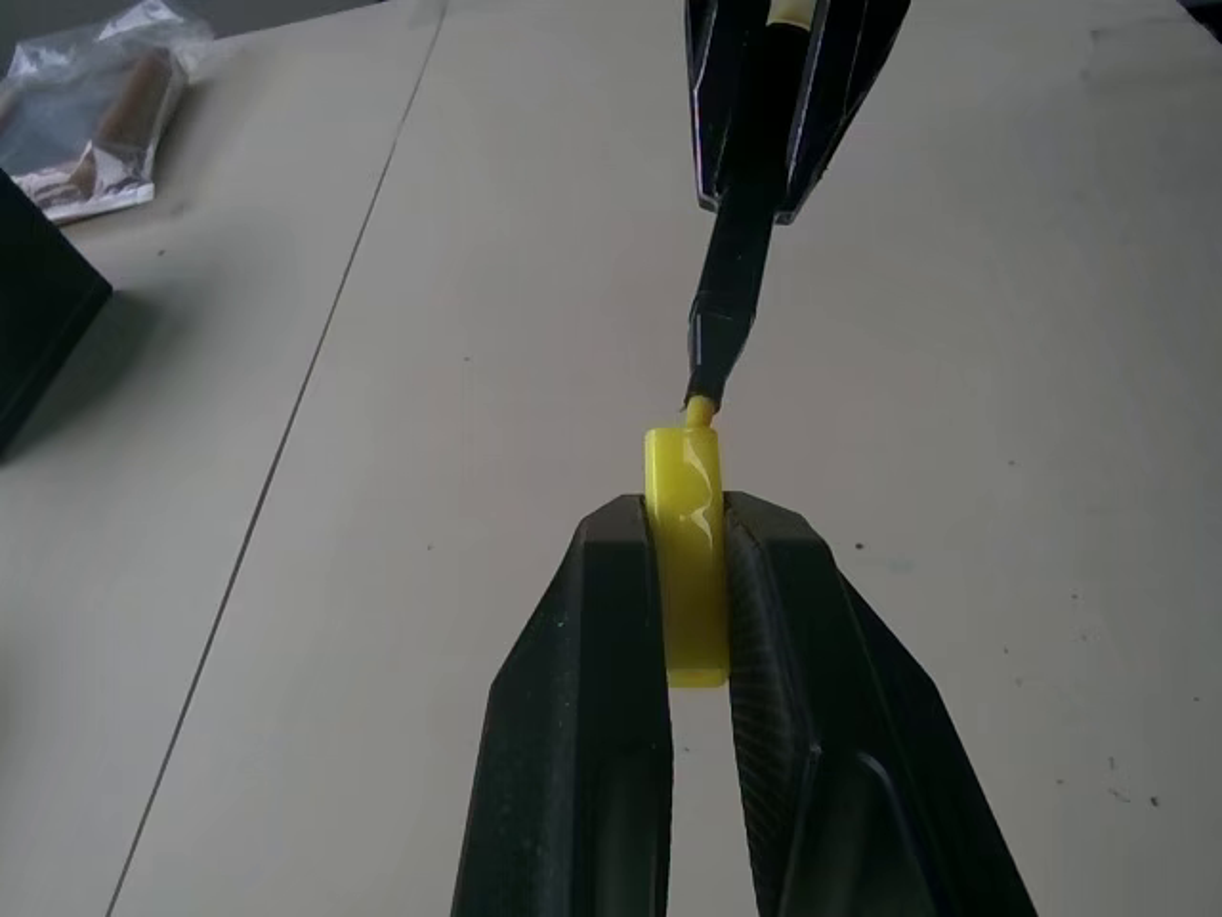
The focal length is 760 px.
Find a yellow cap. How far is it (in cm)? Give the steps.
Location: (680, 453)
Edges: (681, 429), (691, 687)
Apparent span = √((691 - 681)² + (687 - 429)²) = 258 px
True span ≈ 3.1 cm
Distance = focal length · true span / apparent span = 760 · 3.1 / 258 = 9.1 cm
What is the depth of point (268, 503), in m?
0.263
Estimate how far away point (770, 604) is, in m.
0.069
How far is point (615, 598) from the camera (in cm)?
7.0
